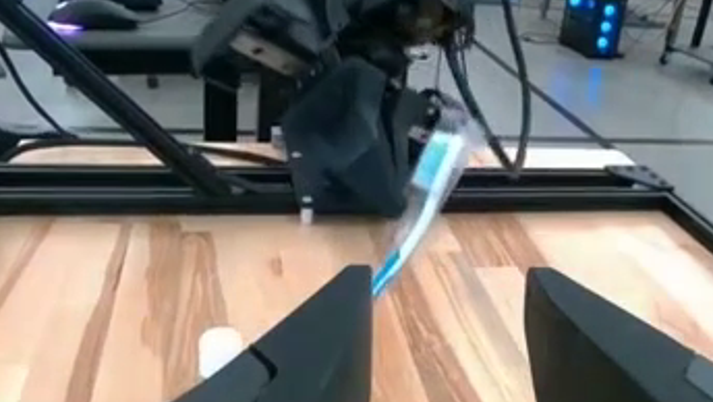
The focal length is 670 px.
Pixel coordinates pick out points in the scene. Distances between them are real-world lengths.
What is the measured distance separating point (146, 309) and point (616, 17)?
491.7 centimetres

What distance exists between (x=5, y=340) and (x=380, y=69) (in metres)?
0.34

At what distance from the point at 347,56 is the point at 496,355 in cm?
28.4

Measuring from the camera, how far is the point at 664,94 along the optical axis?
4310 mm

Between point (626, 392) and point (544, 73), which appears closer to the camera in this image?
point (626, 392)

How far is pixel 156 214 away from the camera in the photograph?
0.68m

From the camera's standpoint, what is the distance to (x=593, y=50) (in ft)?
16.15

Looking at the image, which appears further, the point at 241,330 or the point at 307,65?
the point at 241,330

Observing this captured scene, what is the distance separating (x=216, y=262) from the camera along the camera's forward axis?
61.0 centimetres

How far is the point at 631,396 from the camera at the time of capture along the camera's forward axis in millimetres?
67

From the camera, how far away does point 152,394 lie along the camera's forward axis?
0.46 meters

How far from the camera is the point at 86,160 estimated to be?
2.446 ft

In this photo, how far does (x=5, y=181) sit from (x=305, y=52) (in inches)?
18.44

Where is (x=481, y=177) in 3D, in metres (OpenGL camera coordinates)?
(0.148, 0.028, -0.784)

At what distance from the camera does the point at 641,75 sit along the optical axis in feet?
15.33

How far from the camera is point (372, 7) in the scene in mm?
366

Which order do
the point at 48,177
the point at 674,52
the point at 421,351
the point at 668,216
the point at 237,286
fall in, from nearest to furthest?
the point at 421,351, the point at 237,286, the point at 48,177, the point at 668,216, the point at 674,52

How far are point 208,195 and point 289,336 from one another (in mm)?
621

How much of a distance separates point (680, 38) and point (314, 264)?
5.64 metres

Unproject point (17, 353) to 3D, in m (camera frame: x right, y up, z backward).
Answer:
(-0.238, -0.107, -0.484)

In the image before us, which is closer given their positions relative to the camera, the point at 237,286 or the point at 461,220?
the point at 237,286

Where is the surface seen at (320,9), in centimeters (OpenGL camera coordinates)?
(-1.9, 10.4, -36.3)

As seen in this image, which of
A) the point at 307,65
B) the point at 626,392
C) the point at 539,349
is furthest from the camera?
the point at 307,65
